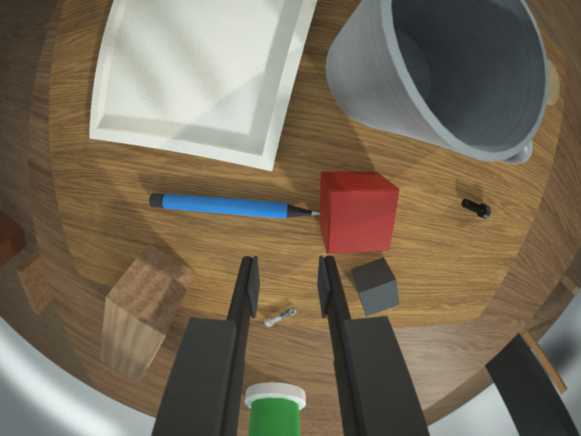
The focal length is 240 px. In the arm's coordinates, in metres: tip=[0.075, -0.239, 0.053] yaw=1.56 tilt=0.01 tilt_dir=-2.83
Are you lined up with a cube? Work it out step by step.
Cube: at (357, 211)
Going straight down, the gripper lands at: (288, 223)
Error right in the picture: about 0.038 m
Error up in the picture: about 0.026 m
Picture right, in the arm's axes = (cos(yaw), sin(yaw)) = (cos(1.56), sin(1.56)) = (0.011, 1.000)
Picture up, in the arm's axes = (-sin(yaw), cos(yaw)) = (-1.000, 0.011)
Move = error right * picture right + error up * picture up = 0.038 * (0.011, 1.000) + 0.026 * (-1.000, 0.011) = (-0.026, 0.038) m
Goal = tip + move = (0.075, -0.239) + (-0.026, 0.038) = (0.049, -0.201) m
Distance to move = sqrt((-0.026)^2 + 0.038^2) = 0.046 m
Lined up (within 0.02 m)? 0.046 >= 0.02, so no
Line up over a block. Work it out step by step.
Block: at (376, 287)
Going straight down, the gripper lands at: (288, 223)
Error right in the picture: about 0.064 m
Error up in the picture: about -0.038 m
Picture right, in the arm's axes = (cos(yaw), sin(yaw)) = (cos(1.56), sin(1.56)) = (0.011, 1.000)
Picture up, in the arm's axes = (-sin(yaw), cos(yaw)) = (-1.000, 0.011)
Move = error right * picture right + error up * picture up = 0.064 * (0.011, 1.000) + (-0.038) * (-1.000, 0.011) = (0.039, 0.064) m
Goal = tip + move = (0.075, -0.239) + (0.039, 0.064) = (0.114, -0.175) m
Distance to move = sqrt(0.039^2 + 0.064^2) = 0.075 m
Already lined up (within 0.02 m)? 0.075 >= 0.02, so no
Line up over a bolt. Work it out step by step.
Bolt: at (272, 320)
Going straight down, the gripper lands at: (288, 223)
Error right in the picture: about -0.016 m
Error up in the picture: about -0.097 m
Picture right, in the arm's axes = (cos(yaw), sin(yaw)) = (cos(1.56), sin(1.56)) = (0.011, 1.000)
Picture up, in the arm's axes = (-sin(yaw), cos(yaw)) = (-1.000, 0.011)
Move = error right * picture right + error up * picture up = -0.016 * (0.011, 1.000) + (-0.097) * (-1.000, 0.011) = (0.097, -0.017) m
Goal = tip + move = (0.075, -0.239) + (0.097, -0.017) = (0.172, -0.256) m
Distance to move = sqrt(0.097^2 + (-0.017)^2) = 0.098 m
Already lined up (within 0.02 m)? 0.098 >= 0.02, so no
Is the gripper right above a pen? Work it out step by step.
Pen: at (227, 206)
Going straight down, the gripper lands at: (288, 223)
Error right in the picture: about -0.040 m
Error up in the picture: about 0.019 m
Picture right, in the arm's axes = (cos(yaw), sin(yaw)) = (cos(1.56), sin(1.56)) = (0.011, 1.000)
Picture up, in the arm's axes = (-sin(yaw), cos(yaw)) = (-1.000, 0.011)
Move = error right * picture right + error up * picture up = -0.040 * (0.011, 1.000) + 0.019 * (-1.000, 0.011) = (-0.019, -0.040) m
Goal = tip + move = (0.075, -0.239) + (-0.019, -0.040) = (0.056, -0.279) m
Distance to move = sqrt((-0.019)^2 + (-0.040)^2) = 0.044 m
Lined up (within 0.02 m)? 0.044 >= 0.02, so no
